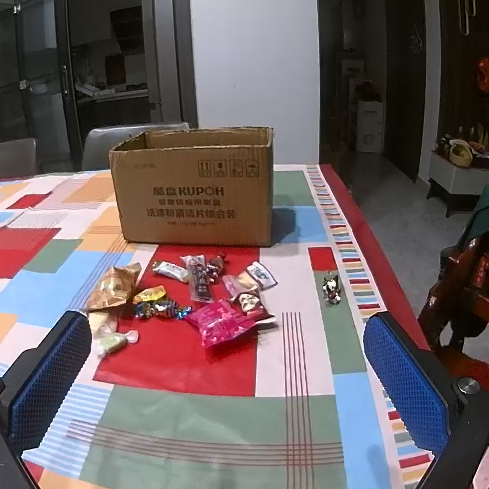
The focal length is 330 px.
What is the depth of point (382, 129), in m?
3.362
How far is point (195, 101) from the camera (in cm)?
154.2
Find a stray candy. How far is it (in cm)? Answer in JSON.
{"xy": [167, 269], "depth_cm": 42.8}
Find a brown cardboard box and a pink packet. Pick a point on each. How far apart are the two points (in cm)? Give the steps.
Brown cardboard box: at (196, 186), depth ≈ 45.4 cm
Pink packet: at (218, 323), depth ≈ 31.4 cm
Offset in the image plane ≈ 14.8 cm
Depth offset = 45.4 - 31.4 = 14.0 cm
Distance = √(offset in the image plane² + depth offset²) = √(14.8² + 14.0²) = 20.4 cm
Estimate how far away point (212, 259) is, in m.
0.435
